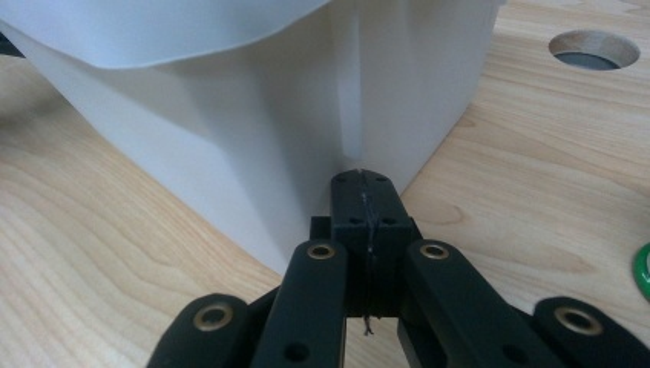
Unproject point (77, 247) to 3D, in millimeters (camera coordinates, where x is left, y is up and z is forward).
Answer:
(132, -34, 177)

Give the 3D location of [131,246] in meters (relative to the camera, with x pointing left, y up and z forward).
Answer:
(0.101, -0.033, 0.173)

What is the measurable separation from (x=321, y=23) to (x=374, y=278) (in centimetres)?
5.9

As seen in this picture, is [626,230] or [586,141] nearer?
[626,230]

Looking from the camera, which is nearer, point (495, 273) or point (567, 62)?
point (495, 273)

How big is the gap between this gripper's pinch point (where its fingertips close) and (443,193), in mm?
73

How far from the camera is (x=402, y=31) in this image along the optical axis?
9.3 cm

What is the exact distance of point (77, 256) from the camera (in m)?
0.173

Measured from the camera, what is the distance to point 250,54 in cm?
6.4

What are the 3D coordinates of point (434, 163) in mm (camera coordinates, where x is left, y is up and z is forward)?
(-59, 11, 179)

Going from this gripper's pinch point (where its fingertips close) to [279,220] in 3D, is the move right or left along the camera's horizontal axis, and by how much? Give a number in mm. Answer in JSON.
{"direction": "left", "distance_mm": 22}

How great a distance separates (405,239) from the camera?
0.254 ft

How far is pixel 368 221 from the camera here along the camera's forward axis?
0.080 meters

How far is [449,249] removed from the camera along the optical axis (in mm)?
73

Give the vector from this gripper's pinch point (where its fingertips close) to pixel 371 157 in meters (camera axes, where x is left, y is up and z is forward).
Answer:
(-0.007, 0.016, 0.002)

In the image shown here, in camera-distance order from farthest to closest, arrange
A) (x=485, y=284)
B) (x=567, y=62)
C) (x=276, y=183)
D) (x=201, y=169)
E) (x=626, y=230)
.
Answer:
(x=567, y=62) → (x=626, y=230) → (x=201, y=169) → (x=276, y=183) → (x=485, y=284)

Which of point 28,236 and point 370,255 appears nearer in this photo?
point 370,255

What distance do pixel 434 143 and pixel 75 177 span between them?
0.222 m

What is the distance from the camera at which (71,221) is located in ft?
0.622

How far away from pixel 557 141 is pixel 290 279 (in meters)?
0.177

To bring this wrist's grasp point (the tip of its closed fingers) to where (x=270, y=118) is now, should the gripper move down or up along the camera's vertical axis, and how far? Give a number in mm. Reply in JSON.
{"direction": "up", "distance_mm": 21}

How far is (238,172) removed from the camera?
0.290 feet

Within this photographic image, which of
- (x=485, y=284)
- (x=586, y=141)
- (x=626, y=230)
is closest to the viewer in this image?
(x=485, y=284)

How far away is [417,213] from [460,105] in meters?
0.074

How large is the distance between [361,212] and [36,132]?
0.947ft

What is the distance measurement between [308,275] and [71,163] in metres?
0.232

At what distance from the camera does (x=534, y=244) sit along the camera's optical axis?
0.143 meters
